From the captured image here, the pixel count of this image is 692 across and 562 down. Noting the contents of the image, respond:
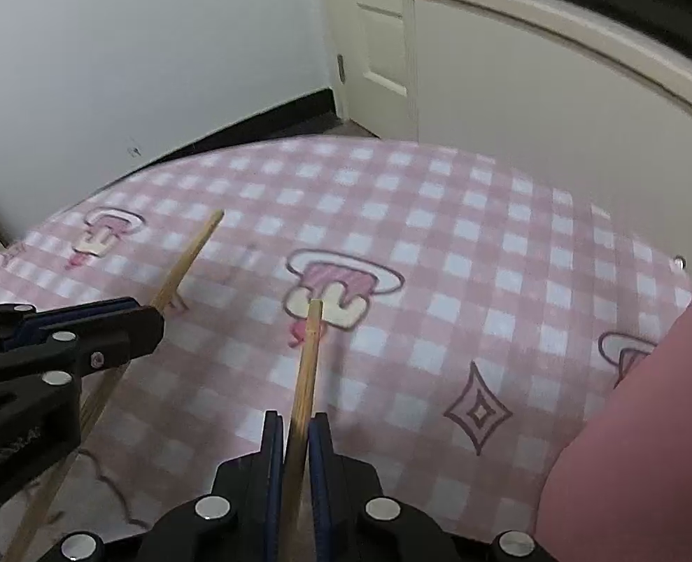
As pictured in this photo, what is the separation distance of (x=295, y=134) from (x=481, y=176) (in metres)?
1.465

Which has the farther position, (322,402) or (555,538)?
(322,402)

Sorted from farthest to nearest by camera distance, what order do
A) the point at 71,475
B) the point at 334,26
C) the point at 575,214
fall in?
the point at 334,26
the point at 575,214
the point at 71,475

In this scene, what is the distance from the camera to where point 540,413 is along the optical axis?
0.464 ft

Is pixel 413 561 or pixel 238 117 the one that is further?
pixel 238 117

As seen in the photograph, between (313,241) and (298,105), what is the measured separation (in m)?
1.530

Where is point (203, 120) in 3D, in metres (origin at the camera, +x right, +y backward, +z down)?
(-0.494, -1.421, -0.586)

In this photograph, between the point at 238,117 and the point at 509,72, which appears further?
the point at 238,117

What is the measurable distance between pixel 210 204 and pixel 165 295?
0.255ft

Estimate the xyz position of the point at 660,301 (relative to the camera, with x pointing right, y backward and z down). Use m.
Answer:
(0.152, -0.167, 0.006)

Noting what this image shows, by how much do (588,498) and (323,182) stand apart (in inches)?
7.82

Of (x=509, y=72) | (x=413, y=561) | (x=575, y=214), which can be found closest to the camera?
(x=413, y=561)

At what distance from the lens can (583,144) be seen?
0.313 m

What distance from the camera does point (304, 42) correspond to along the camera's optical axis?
4.678 ft

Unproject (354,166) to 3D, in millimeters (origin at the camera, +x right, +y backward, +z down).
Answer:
(6, -243, -66)

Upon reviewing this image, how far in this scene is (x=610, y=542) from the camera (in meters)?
0.072

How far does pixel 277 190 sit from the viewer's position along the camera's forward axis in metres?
0.236

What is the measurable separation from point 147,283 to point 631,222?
35.7 centimetres

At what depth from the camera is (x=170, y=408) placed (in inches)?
6.07

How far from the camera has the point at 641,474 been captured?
65 millimetres

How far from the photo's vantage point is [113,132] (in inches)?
49.19

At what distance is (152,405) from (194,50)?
4.647ft

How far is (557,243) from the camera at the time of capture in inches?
7.62
